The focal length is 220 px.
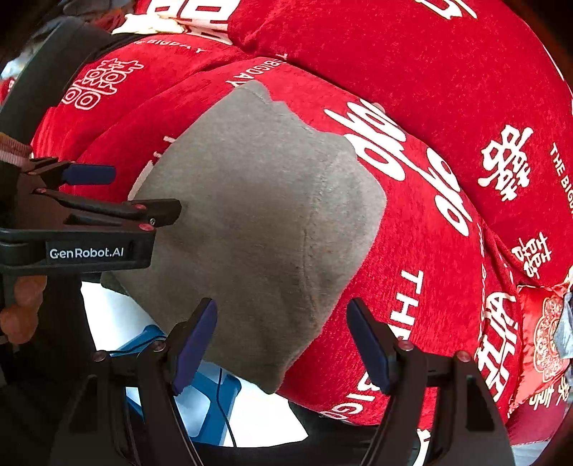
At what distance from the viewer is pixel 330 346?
20.2 centimetres

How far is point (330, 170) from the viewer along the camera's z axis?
0.202m

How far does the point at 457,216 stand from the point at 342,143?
288 mm

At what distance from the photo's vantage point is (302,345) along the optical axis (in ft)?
0.471

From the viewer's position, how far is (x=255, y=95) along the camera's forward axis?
21.3 centimetres

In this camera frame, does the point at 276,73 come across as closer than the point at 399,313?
No

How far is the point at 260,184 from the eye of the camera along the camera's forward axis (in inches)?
7.11

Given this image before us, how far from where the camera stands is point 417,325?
216mm

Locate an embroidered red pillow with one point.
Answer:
[544,330]

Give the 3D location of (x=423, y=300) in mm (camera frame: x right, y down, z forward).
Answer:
(178, 71, 227)

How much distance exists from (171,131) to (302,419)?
55.6 cm

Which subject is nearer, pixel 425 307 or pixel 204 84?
pixel 425 307

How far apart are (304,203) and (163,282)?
13.2 cm

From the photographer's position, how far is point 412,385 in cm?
5.2

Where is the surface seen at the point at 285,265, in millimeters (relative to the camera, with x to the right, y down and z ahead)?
(3, 16, 163)

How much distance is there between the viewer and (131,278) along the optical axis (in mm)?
146

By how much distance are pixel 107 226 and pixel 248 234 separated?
107 mm
